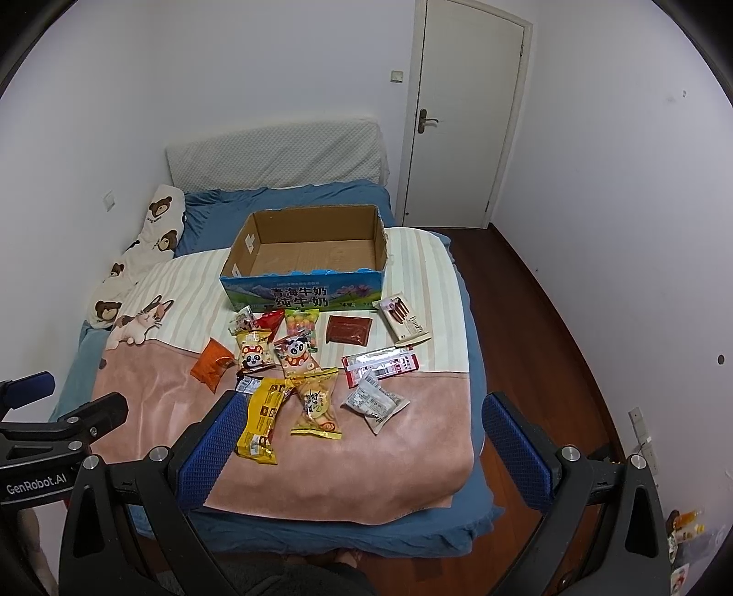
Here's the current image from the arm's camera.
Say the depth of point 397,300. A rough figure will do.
It's roughly 0.6 m from the lens.
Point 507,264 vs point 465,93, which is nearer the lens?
Pretty sure it's point 465,93.
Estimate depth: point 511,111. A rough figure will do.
Approximately 1.6 m.
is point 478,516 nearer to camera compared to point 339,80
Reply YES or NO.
YES.
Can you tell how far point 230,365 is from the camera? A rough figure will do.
The camera is 0.5 m from point 230,365.
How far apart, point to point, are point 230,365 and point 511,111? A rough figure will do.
About 2.4 m.
